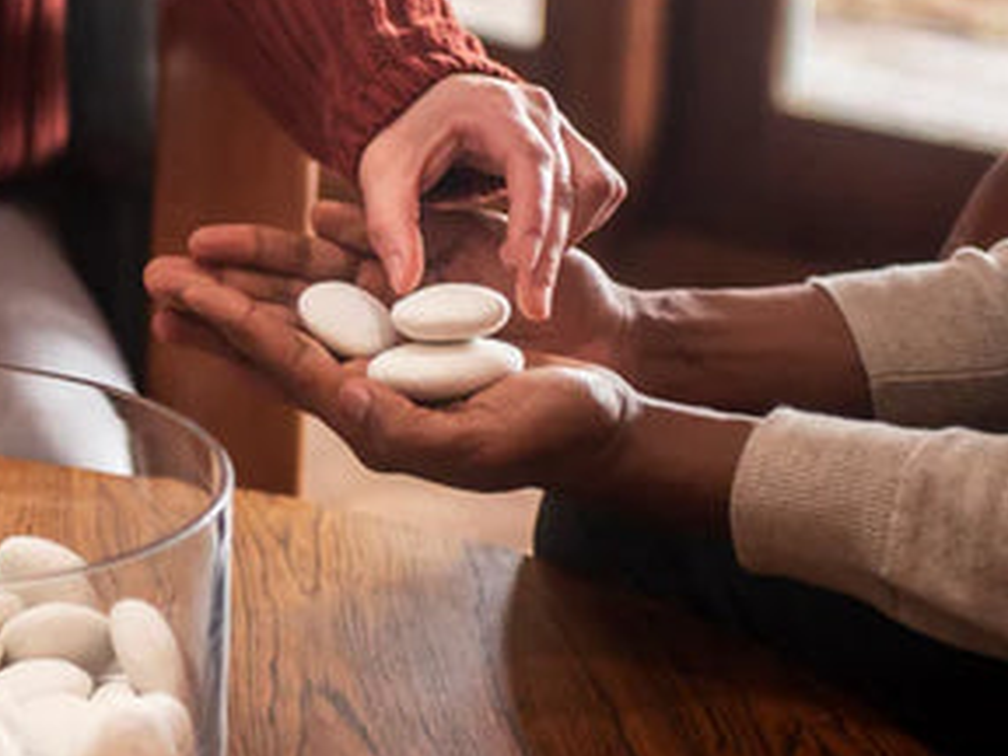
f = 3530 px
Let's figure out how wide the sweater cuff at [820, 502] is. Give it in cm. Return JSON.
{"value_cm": 8.0}

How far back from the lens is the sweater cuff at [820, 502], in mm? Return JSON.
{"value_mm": 1317}

